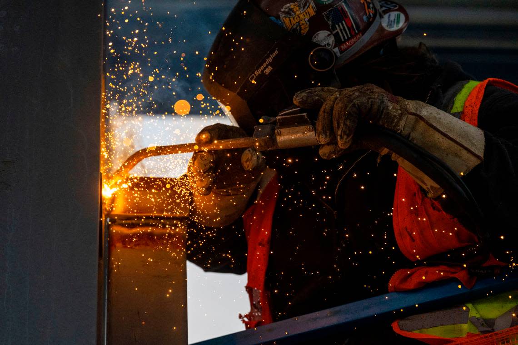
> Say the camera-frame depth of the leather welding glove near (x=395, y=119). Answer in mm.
1107
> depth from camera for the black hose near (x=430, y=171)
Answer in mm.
994
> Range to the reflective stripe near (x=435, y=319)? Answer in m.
1.142
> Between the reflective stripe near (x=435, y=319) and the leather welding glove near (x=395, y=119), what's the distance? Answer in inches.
12.8
